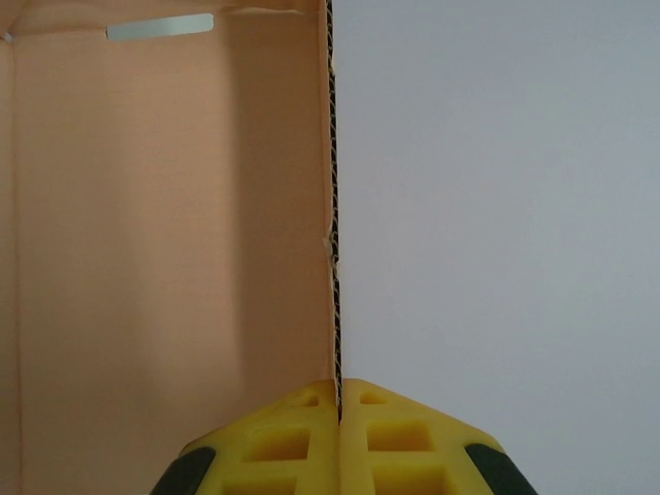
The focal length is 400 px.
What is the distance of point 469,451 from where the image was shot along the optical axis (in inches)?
2.39

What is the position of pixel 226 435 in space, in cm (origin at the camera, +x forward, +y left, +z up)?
(6.7, 1.8, -3.1)

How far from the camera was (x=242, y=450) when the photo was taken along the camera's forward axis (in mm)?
63

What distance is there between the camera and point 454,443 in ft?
0.206

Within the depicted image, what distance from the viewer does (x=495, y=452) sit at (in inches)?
2.40

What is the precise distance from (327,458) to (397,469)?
0.011 metres

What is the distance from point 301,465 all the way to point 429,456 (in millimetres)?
19

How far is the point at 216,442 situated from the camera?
0.212 feet

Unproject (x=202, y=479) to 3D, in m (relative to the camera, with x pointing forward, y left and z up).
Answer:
(0.055, 0.018, -0.032)

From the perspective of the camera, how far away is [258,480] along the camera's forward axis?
0.059 meters

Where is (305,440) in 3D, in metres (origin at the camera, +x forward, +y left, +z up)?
(0.069, 0.005, -0.034)

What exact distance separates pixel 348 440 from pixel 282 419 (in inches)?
0.56

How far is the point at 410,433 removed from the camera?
71mm

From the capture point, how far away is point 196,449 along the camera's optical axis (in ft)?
0.206

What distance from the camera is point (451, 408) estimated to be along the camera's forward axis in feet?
0.452
